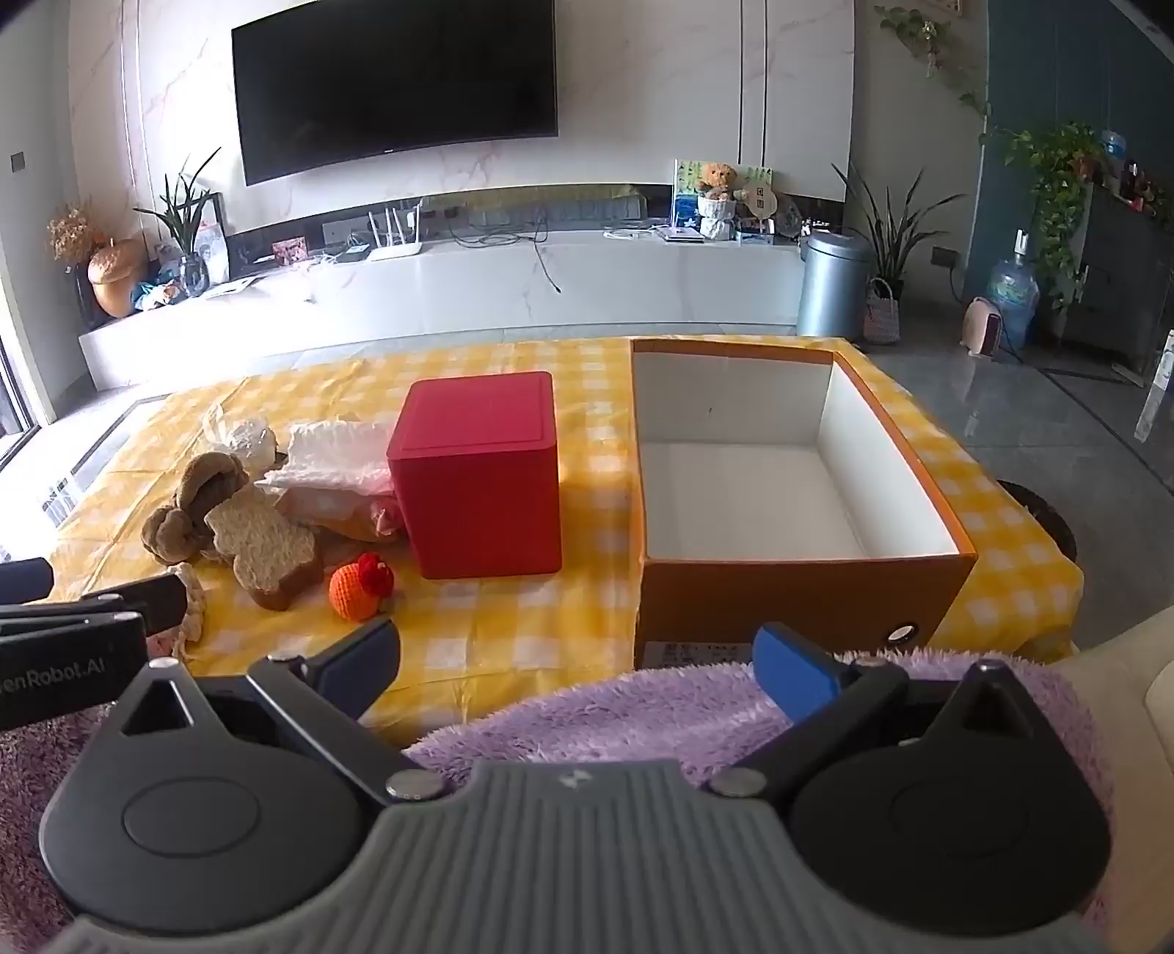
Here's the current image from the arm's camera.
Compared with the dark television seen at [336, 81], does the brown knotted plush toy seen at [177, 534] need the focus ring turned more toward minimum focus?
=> yes
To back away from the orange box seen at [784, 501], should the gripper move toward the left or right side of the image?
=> left
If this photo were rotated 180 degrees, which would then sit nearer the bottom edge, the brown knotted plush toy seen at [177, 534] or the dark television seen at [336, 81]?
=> the dark television
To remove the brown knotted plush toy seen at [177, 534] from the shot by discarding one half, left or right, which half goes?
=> left
